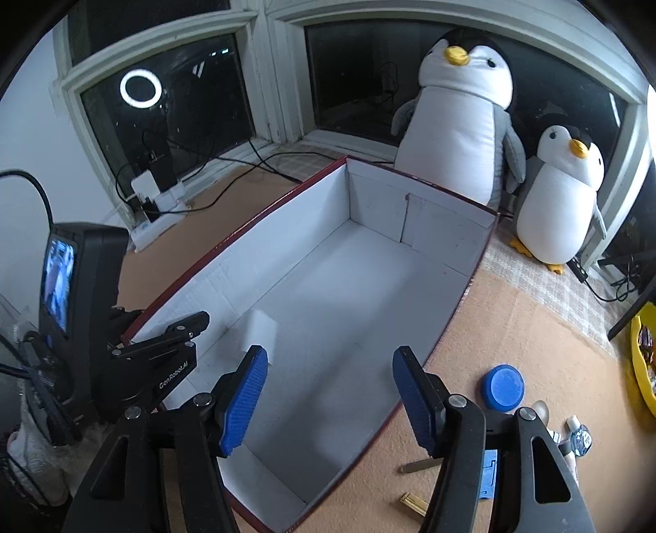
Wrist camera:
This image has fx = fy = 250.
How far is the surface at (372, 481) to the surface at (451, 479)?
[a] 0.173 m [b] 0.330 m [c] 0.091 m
a

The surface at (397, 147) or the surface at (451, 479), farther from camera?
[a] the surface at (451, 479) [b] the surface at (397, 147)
b

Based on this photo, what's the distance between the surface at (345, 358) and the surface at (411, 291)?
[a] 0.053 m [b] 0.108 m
b

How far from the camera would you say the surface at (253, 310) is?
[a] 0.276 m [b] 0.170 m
a

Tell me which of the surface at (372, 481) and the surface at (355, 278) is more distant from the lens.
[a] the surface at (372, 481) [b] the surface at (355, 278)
b

